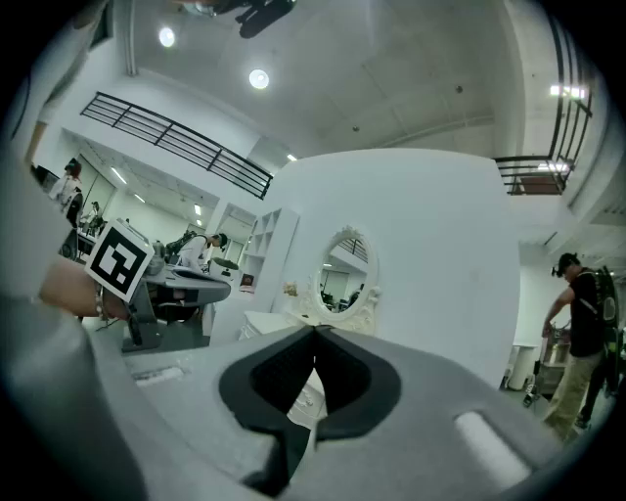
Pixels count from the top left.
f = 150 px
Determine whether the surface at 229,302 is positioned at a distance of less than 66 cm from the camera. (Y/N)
N.
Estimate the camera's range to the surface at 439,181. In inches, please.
Somewhere near 30.1 in.
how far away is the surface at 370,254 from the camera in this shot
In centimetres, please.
That's 93.7 cm.
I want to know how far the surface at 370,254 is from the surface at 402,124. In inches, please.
approx 194.8 in
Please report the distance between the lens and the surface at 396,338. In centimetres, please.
67.3 cm from the camera.
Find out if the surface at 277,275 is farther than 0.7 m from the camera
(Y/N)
Y.
